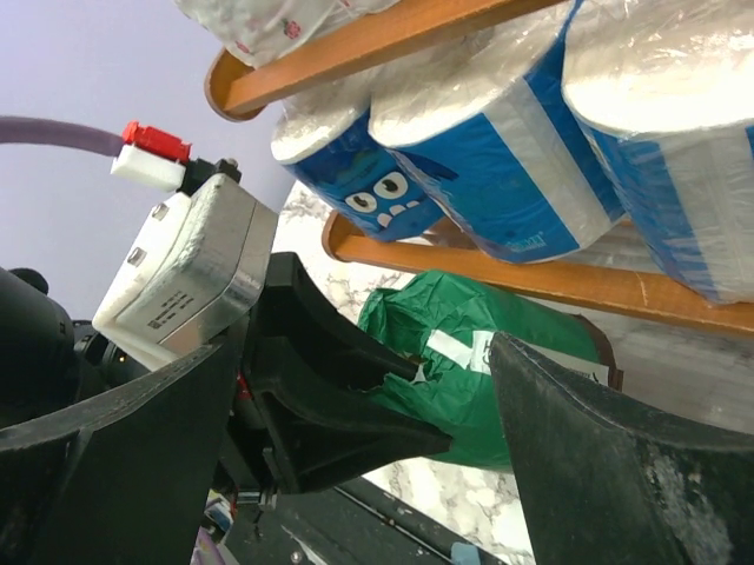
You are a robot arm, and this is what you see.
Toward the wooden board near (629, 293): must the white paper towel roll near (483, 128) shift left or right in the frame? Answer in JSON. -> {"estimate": "right"}
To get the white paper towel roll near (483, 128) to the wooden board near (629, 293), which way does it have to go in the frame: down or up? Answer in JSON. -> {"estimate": "down"}
